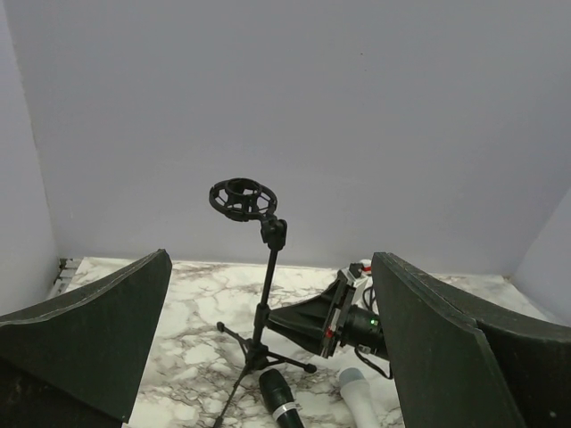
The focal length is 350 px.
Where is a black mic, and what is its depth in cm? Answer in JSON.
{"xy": [277, 392], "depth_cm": 52.5}
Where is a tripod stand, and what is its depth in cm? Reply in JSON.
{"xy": [244, 193], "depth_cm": 49.6}
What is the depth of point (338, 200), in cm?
79.2
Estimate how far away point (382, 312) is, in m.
0.13
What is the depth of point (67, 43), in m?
0.56
